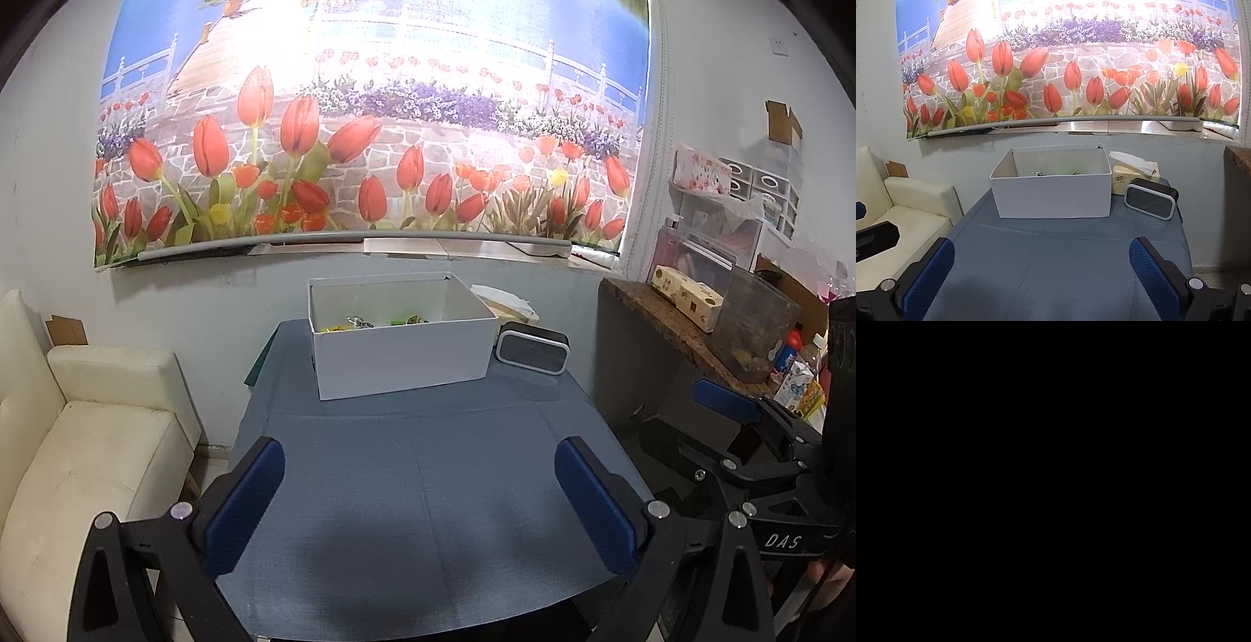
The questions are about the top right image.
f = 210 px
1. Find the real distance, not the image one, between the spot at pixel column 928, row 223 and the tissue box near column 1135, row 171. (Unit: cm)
Around 98.2 cm, point to point.
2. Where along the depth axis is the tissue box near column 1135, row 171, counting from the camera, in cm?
53.8 cm or so.
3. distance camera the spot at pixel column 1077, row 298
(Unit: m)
Roughly 0.301 m from the viewpoint.
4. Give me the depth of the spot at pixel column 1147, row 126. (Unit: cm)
Looks like 74.5 cm.
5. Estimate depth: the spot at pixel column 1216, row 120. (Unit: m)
Its depth is about 0.612 m.
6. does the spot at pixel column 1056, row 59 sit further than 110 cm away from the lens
no
